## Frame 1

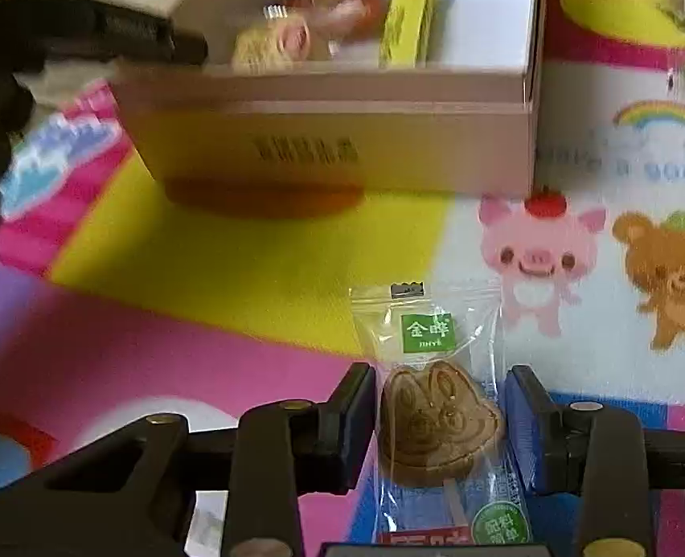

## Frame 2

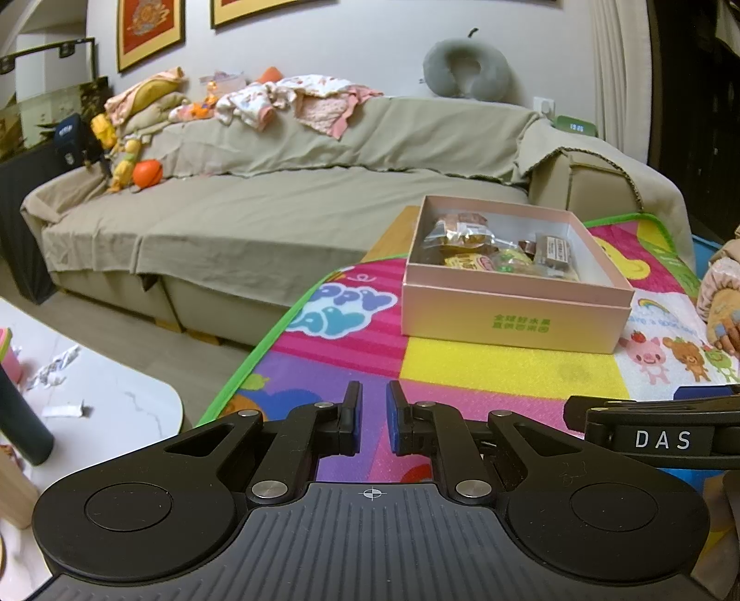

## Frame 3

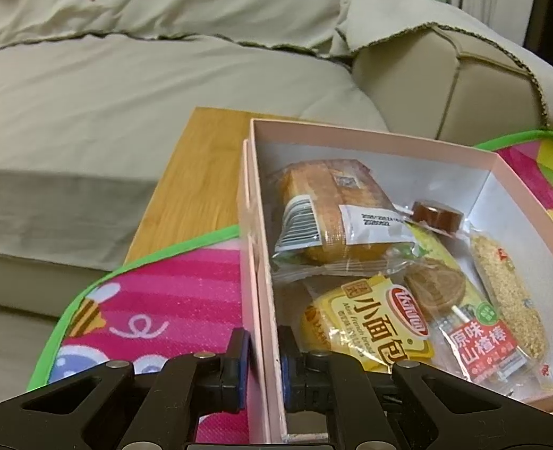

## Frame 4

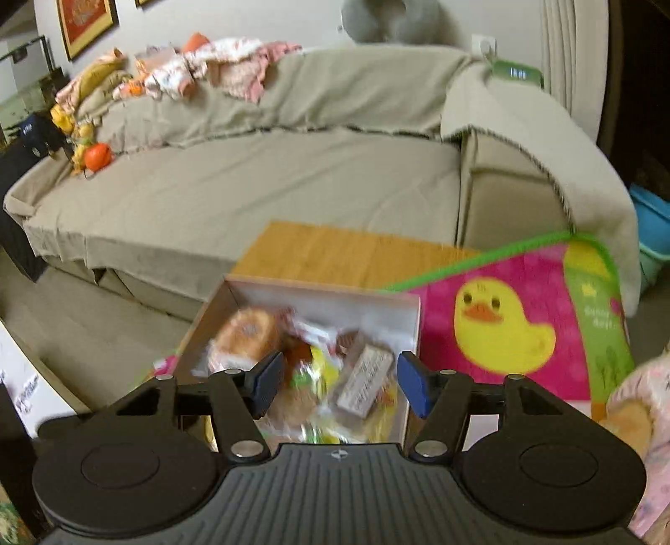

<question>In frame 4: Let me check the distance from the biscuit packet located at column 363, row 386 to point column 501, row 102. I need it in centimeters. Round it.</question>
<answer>53</answer>
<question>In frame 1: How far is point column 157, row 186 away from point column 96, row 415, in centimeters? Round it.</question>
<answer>13</answer>
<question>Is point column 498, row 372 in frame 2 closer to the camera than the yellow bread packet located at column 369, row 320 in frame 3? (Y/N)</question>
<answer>N</answer>
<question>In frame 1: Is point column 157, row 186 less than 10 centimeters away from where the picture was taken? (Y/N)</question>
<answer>N</answer>
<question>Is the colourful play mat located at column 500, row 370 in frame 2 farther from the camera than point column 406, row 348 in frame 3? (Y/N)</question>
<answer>Y</answer>
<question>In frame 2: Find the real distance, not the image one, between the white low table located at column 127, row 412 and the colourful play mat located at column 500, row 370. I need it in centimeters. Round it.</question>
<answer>44</answer>
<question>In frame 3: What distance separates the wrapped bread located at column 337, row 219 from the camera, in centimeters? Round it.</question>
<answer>19</answer>
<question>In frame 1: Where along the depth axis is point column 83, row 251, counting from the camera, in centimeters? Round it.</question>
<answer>29</answer>
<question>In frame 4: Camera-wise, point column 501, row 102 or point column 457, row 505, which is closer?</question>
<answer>point column 457, row 505</answer>
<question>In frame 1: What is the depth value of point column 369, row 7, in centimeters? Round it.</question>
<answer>34</answer>
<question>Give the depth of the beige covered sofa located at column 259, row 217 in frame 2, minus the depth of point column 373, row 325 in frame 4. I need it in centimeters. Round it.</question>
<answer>54</answer>
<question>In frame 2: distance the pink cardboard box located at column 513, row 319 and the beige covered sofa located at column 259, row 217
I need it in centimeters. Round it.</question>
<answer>71</answer>
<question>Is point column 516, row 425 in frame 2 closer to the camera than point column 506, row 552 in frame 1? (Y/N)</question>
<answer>N</answer>
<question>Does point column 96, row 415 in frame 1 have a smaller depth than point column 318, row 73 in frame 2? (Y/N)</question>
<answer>Y</answer>
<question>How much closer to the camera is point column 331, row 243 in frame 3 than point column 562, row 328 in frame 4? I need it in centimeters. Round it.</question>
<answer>11</answer>
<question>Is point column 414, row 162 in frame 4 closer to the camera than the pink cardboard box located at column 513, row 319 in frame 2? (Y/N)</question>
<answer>N</answer>
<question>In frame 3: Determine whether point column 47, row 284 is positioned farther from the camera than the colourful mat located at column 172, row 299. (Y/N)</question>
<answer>Y</answer>
